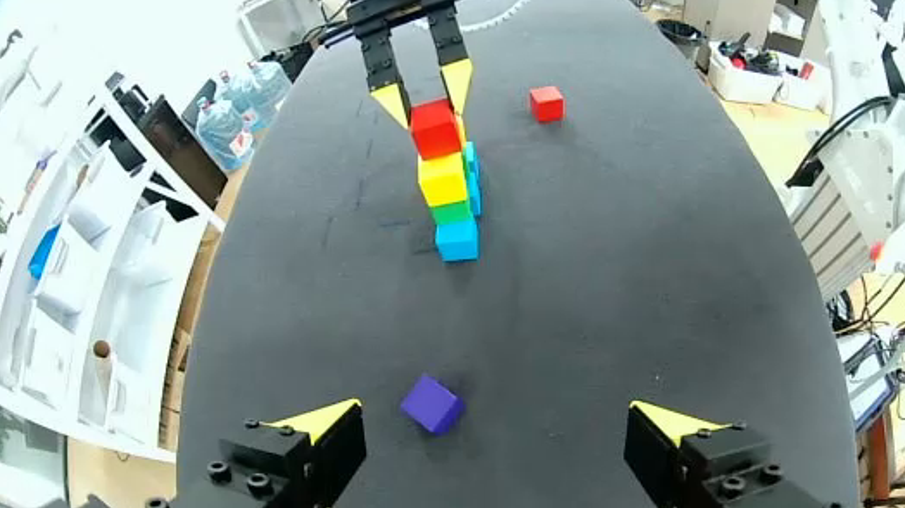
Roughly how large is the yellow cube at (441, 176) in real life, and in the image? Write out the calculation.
Actual size ≈ 3.5 cm
Edges: (439, 158), (445, 205)
Size in pixels = √((445 - 439)² + (205 - 158)²) = 47 px
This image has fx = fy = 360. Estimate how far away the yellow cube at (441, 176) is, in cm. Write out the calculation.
Distance = focal length × actual size / size in pixels = 360 × 3.5 / 47 = 26.8 cm
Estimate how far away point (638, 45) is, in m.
0.47
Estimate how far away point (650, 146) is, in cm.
36.0
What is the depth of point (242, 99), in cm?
156.4
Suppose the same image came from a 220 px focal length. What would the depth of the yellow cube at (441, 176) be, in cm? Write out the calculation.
Distance = focal length × actual size / size in pixels = 220 × 3.5 / 47 = 16.4 cm
